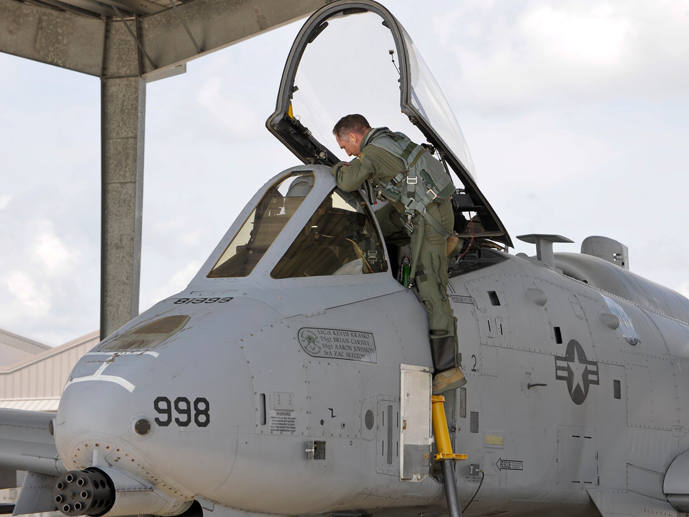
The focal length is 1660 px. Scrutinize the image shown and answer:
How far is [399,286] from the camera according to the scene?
465 inches

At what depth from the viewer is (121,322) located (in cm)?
3417

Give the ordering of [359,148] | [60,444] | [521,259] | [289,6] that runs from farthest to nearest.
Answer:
[289,6] → [521,259] → [359,148] → [60,444]

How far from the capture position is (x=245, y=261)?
10.9m

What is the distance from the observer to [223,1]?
33.4 metres

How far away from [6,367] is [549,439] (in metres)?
69.4

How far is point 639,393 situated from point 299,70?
4.24 m

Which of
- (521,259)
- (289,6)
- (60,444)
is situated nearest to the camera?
(60,444)

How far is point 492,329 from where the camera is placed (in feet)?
41.5

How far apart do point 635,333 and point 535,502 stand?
3373 mm

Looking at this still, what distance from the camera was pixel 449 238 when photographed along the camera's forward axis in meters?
12.9

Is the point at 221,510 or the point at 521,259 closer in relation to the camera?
the point at 221,510

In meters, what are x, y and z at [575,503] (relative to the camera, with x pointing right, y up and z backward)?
(1.86, -1.97, -13.39)

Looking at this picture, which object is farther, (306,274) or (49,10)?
(49,10)

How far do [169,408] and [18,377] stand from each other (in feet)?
240

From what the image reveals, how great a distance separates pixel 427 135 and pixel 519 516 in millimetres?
3103

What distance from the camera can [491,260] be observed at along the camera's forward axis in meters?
13.9

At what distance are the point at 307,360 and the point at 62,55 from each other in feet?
83.0

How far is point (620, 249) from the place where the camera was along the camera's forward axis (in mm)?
23398

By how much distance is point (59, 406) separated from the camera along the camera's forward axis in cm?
903

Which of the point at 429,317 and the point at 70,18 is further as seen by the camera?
the point at 70,18

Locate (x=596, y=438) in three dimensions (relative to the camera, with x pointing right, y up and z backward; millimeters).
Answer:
(2106, -1504, -13878)

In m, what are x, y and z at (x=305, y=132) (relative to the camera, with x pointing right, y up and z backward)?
(-0.33, 1.06, -13.97)
